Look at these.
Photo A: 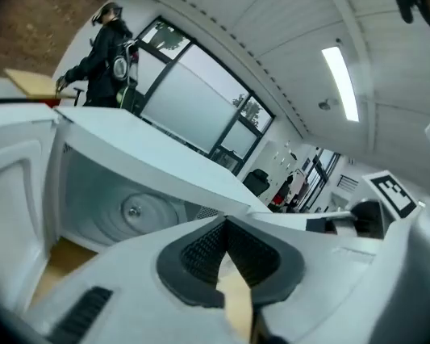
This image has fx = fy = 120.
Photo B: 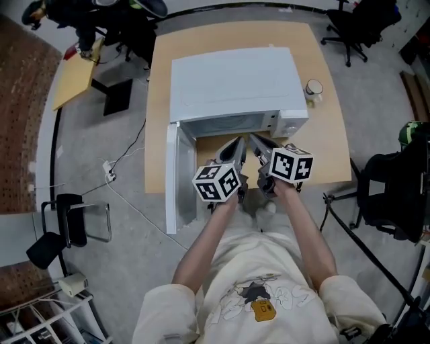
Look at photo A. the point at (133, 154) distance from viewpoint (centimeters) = 14
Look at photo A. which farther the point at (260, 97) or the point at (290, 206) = point at (290, 206)
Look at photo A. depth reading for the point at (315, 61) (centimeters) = 100
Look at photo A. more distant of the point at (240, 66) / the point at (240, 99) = point at (240, 99)
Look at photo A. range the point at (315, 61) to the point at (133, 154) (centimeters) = 239
